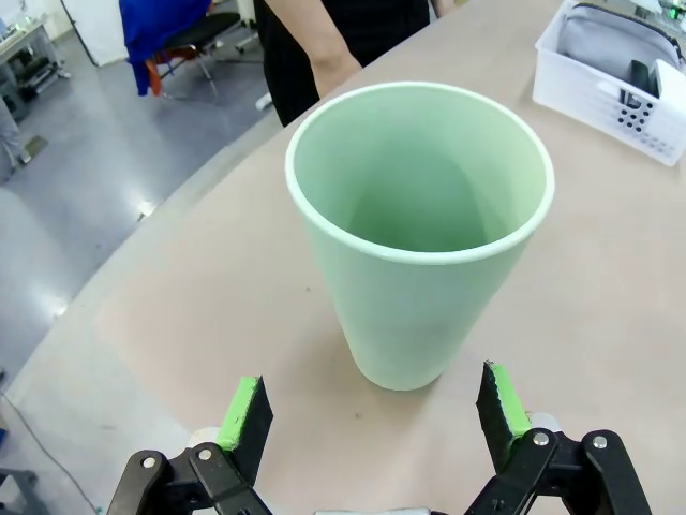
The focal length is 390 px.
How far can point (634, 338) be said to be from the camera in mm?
230

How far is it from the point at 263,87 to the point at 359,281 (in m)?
2.181

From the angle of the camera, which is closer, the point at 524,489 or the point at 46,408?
the point at 524,489

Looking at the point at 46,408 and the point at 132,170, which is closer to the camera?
the point at 46,408

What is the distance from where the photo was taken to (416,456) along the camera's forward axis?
207mm

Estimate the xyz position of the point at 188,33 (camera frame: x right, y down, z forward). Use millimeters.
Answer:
(-886, -1301, 1808)

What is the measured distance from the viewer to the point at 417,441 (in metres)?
0.212

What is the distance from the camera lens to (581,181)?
1.047 feet

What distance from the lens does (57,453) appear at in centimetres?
97.6

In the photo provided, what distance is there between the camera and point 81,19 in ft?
7.195

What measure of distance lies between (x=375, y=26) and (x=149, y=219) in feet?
4.312

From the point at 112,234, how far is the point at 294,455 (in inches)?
64.43

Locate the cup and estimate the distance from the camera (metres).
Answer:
(418, 237), 0.206 metres

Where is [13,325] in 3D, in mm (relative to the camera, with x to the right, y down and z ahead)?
(-1493, 279, 1276)

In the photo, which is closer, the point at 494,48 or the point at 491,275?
the point at 491,275

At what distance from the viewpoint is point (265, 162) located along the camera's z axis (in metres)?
0.359

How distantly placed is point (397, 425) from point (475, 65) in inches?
17.40

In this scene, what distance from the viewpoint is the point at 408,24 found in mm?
576
